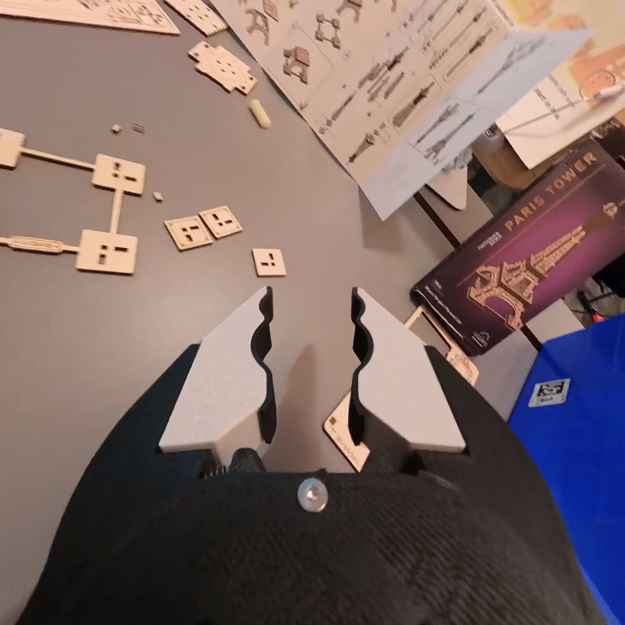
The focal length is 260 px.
(1) Answer this for the image: point <372, 191> closer to the camera than the single small wooden square @ <269, 262>?
Solution: no
(2) What distance separates the blue bin @ <575, 423> from the single small wooden square @ <269, 262>?
Solution: Around 26.8cm, point to point.
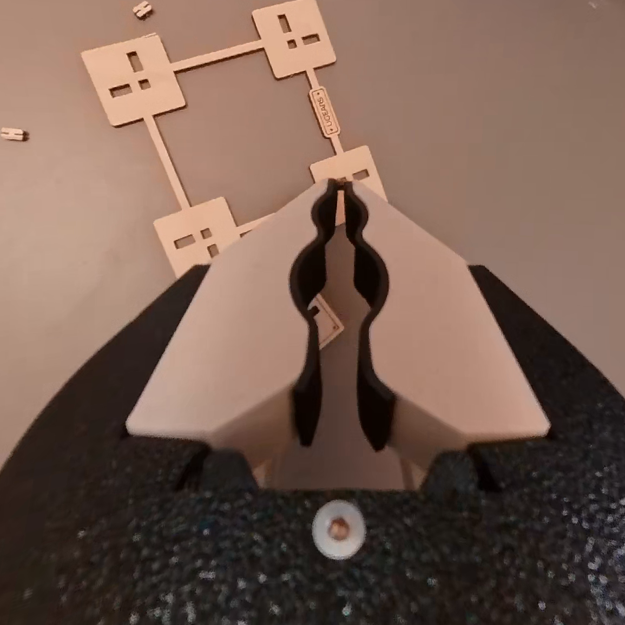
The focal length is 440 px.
(3) Answer this for the image: point <144, 600> closer to the camera than the grey table @ <526, 104>?
Solution: yes
(4) What distance separates point <471, 327> from the grey table @ <526, 104>?
Solution: Around 15.1cm, point to point.
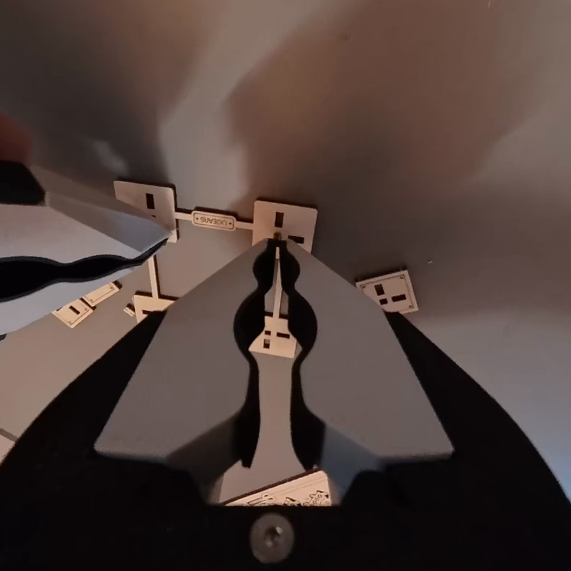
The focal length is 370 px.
(5) Answer this for the image: point <163, 113> closer to the camera than point <263, 418>?
Solution: yes
(6) What distance separates point <163, 113> from point <263, 418>?
Solution: Around 17.8cm, point to point.
